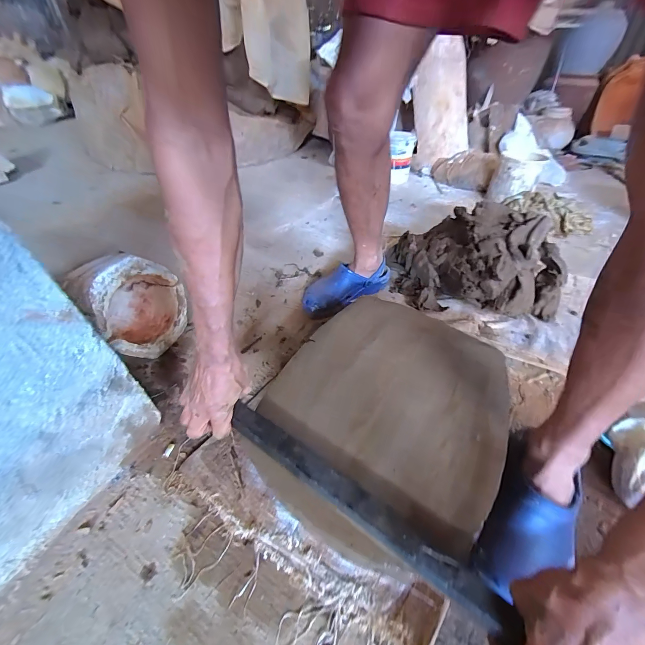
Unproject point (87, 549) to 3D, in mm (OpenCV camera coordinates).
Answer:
(-331, 319, 425)

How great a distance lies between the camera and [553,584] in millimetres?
264

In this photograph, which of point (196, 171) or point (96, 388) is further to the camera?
point (96, 388)

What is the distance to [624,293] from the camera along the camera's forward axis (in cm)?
30.4

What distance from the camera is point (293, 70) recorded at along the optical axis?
144.9 centimetres

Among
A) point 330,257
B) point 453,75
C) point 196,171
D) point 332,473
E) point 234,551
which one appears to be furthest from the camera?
point 453,75

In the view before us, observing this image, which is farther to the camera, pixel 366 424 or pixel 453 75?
pixel 453 75

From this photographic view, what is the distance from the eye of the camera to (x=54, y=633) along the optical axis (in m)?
0.37

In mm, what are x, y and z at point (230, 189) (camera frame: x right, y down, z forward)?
(-99, -143, 325)

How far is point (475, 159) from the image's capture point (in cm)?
134.6

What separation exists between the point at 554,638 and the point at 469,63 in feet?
6.62

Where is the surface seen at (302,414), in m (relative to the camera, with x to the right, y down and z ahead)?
(-0.030, 0.140, 0.459)

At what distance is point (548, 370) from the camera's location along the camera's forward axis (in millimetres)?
646

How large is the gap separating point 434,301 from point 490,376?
313mm

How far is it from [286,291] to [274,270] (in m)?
0.10

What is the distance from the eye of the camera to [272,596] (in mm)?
391

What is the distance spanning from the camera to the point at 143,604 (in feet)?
1.26

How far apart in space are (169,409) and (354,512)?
408mm

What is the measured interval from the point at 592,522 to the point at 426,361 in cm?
33.1

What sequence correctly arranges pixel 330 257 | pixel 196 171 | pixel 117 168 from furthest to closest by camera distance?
pixel 117 168, pixel 330 257, pixel 196 171

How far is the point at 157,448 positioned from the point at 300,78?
172.0cm

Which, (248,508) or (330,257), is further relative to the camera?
(330,257)

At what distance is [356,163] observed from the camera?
1.603ft
